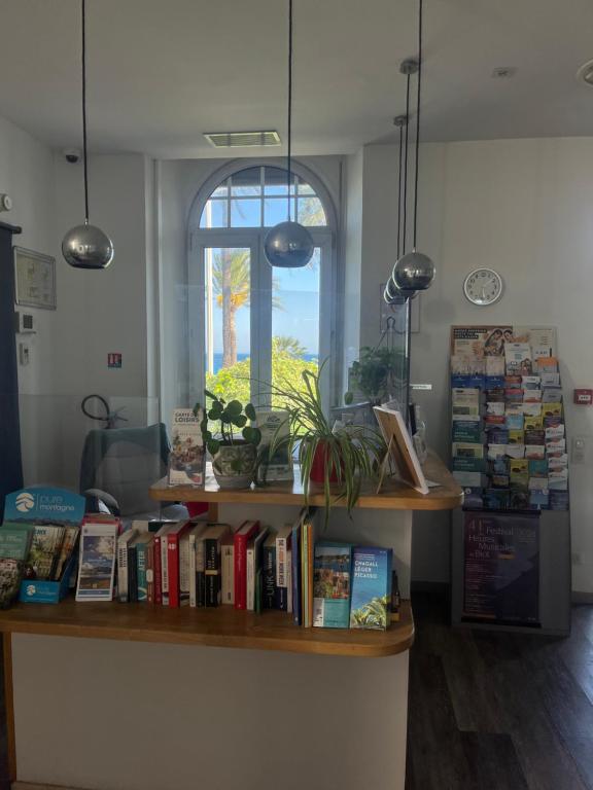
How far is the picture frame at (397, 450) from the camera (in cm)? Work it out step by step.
Opposite edges: (385, 406), (417, 492)
True span ≈ 28.3 cm
Apparent span = sqrt((417 - 385)^2 + (492 - 406)^2) = 92 px
Focal length ≈ 560 px
Depth = focal length * true span / apparent span = 560 * 28.3 / 92 = 172.3 cm
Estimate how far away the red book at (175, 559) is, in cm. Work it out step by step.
Opposite edges: (182, 523), (170, 607)
True span ≈ 26.7 cm
Apparent span = sqrt((182 - 170)^2 + (607 - 523)^2) = 85 px
Depth = focal length * true span / apparent span = 560 * 26.7 / 85 = 175.9 cm
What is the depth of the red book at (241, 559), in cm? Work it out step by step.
Opposite edges: (249, 521), (234, 608)
True span ≈ 27.6 cm
Apparent span = sqrt((249 - 234)^2 + (608 - 521)^2) = 88 px
Depth = focal length * true span / apparent span = 560 * 27.6 / 88 = 175.6 cm
